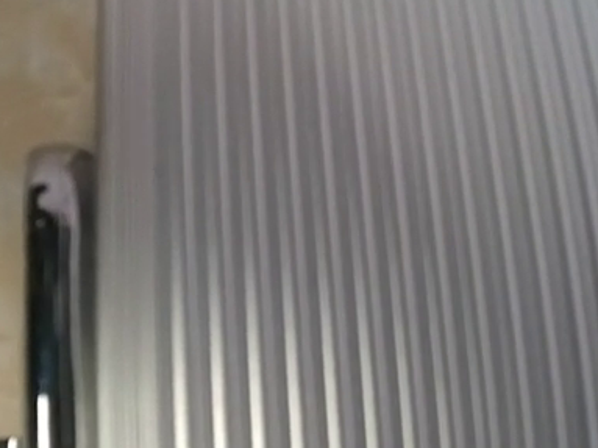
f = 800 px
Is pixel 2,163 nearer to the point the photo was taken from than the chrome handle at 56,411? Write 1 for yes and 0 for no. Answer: 0
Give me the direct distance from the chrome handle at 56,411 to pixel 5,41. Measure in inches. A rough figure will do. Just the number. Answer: 4
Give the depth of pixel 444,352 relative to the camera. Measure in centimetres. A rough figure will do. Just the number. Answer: 11
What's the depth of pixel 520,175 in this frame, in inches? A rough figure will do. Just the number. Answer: 4
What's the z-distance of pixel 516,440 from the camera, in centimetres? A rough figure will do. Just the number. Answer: 10
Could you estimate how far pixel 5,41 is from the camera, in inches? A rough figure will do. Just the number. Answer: 7
